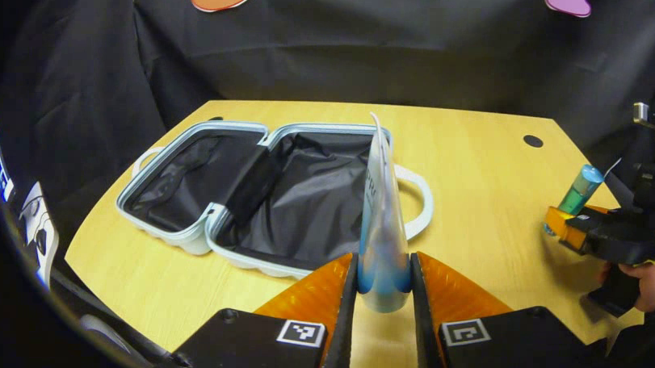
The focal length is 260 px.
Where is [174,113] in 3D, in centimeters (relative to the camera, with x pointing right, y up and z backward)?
(-61.8, 27.2, -84.9)

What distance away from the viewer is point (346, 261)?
14.2 centimetres

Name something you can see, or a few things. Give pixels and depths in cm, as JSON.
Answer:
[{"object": "small pale-blue suitcase", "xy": [198, 239], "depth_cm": 31.2}]

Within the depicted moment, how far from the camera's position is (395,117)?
597 millimetres

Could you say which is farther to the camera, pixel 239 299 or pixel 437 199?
pixel 437 199

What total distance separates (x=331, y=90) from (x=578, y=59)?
0.703 metres

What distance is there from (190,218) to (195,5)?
2.272 ft

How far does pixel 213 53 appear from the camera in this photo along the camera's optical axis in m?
0.638

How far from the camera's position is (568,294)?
198 mm

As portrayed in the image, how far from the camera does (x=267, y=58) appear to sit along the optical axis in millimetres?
619

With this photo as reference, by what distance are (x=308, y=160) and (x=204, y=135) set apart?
260 mm

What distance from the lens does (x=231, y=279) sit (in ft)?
1.028

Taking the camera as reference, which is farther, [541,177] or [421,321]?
[541,177]

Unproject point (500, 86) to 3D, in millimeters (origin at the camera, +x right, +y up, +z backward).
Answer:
(434, 277, -505)

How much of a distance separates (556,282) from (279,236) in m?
0.389

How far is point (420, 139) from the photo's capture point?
515 mm

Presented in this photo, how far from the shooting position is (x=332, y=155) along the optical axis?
0.491m

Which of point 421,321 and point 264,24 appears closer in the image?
point 421,321
